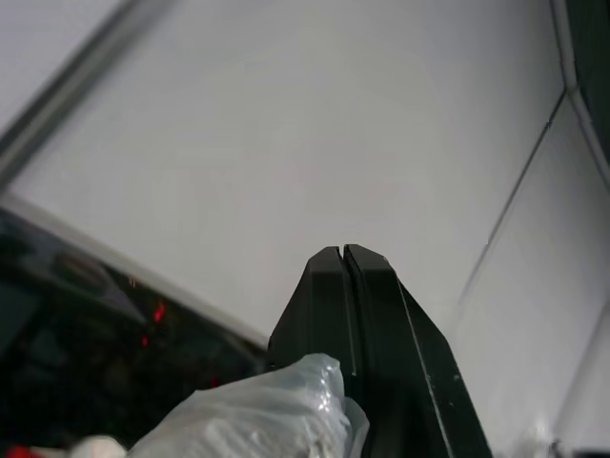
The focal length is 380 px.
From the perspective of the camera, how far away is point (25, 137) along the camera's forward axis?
0.572 meters

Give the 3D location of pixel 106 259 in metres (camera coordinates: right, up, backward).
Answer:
(-0.390, -0.055, -0.722)

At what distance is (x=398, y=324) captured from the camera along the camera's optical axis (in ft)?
0.218

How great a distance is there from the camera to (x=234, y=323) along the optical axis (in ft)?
2.795

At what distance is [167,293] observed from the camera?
0.782 meters

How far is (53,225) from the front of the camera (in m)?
0.667

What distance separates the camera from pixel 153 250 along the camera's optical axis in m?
0.751

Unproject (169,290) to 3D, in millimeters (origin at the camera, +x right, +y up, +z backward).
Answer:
(-289, -125, -782)

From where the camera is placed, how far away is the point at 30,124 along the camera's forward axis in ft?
1.964

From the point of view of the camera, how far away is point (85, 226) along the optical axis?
2.266ft

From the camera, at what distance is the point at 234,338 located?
0.860 meters
